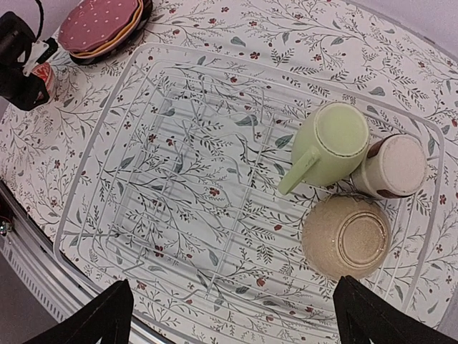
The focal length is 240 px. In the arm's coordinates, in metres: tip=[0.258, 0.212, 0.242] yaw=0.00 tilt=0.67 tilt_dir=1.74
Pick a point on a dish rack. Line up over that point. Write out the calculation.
Dish rack: pixel (175, 209)
Going straight down, the gripper lands at: (255, 246)
Offset right in the image ≈ -0.114 m
Offset up in the image ≈ 0.053 m
Image right, in the arm's axes = (cos(yaw), sin(yaw)) = (cos(0.00), sin(0.00)) = (1.000, 0.000)
Image up, in the arm's axes = (-sin(yaw), cos(yaw)) = (0.000, 1.000)
Move = offset right × image right + offset up × image up = -0.114 × (1.000, 0.000) + 0.053 × (0.000, 1.000) = (-0.114, 0.053) m
New position = tip + move = (0.258, 0.212) + (-0.114, 0.053) = (0.144, 0.265) m
Length of the move = √((-0.114)² + 0.053²) = 0.126 m
Lined up to begin with (within 0.02 m)? 0.126 ≥ 0.02, so no
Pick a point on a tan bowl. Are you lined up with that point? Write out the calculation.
Tan bowl: pixel (346, 229)
Going straight down, the gripper lands at: (255, 246)
Offset right in the image ≈ 0.098 m
Offset up in the image ≈ 0.019 m
Image right, in the arm's axes = (cos(yaw), sin(yaw)) = (cos(0.00), sin(0.00)) = (1.000, 0.000)
Image up, in the arm's axes = (-sin(yaw), cos(yaw)) = (0.000, 1.000)
Move = offset right × image right + offset up × image up = 0.098 × (1.000, 0.000) + 0.019 × (0.000, 1.000) = (0.098, 0.019) m
New position = tip + move = (0.258, 0.212) + (0.098, 0.019) = (0.356, 0.231) m
Length of the move = √(0.098² + 0.019²) = 0.100 m
Lined up (within 0.02 m)? 0.100 ≥ 0.02, so no
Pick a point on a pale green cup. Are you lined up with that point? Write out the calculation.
Pale green cup: pixel (331, 141)
Going straight down, the gripper lands at: (255, 246)
Offset right in the image ≈ 0.078 m
Offset up in the image ≈ 0.100 m
Image right, in the arm's axes = (cos(yaw), sin(yaw)) = (cos(0.00), sin(0.00)) = (1.000, 0.000)
Image up, in the arm's axes = (-sin(yaw), cos(yaw)) = (0.000, 1.000)
Move = offset right × image right + offset up × image up = 0.078 × (1.000, 0.000) + 0.100 × (0.000, 1.000) = (0.078, 0.100) m
New position = tip + move = (0.258, 0.212) + (0.078, 0.100) = (0.336, 0.312) m
Length of the move = √(0.078² + 0.100²) = 0.127 m
Lined up (within 0.02 m)? 0.127 ≥ 0.02, so no
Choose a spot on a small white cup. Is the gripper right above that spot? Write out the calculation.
Small white cup: pixel (391, 172)
Going straight down, the gripper lands at: (255, 246)
Offset right in the image ≈ 0.145 m
Offset up in the image ≈ 0.072 m
Image right, in the arm's axes = (cos(yaw), sin(yaw)) = (cos(0.00), sin(0.00)) = (1.000, 0.000)
Image up, in the arm's axes = (-sin(yaw), cos(yaw)) = (0.000, 1.000)
Move = offset right × image right + offset up × image up = 0.145 × (1.000, 0.000) + 0.072 × (0.000, 1.000) = (0.145, 0.072) m
New position = tip + move = (0.258, 0.212) + (0.145, 0.072) = (0.403, 0.284) m
Length of the move = √(0.145² + 0.072²) = 0.162 m
Lined up (within 0.02 m)? 0.162 ≥ 0.02, so no
